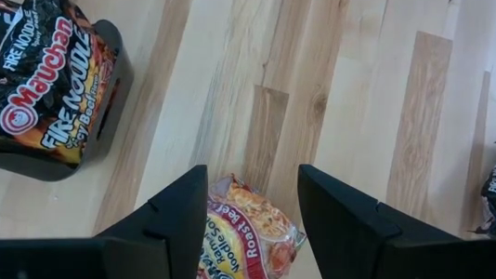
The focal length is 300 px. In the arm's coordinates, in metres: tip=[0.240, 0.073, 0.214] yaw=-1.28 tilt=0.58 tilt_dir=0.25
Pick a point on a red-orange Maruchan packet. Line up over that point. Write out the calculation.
Red-orange Maruchan packet: pixel (252, 236)
Spot straight below the gripper: (231, 190)
Offset right in the picture: about 0.018 m
Offset up in the picture: about -0.043 m
Picture right, in the arm's axes = (cos(yaw), sin(yaw)) = (cos(-1.28), sin(-1.28)) = (0.287, -0.958)
Picture up, in the arm's axes = (-sin(yaw), cos(yaw)) = (0.958, 0.287)
Move = offset right * picture right + offset up * picture up = 0.018 * (0.287, -0.958) + (-0.043) * (0.958, 0.287) = (-0.036, -0.030) m
Goal = tip + move = (0.240, 0.073) + (-0.036, -0.030) = (0.204, 0.043) m
Distance to move = sqrt((-0.036)^2 + (-0.030)^2) = 0.047 m
Lined up before the move (within 0.02 m)? 0.047 >= 0.02, so no
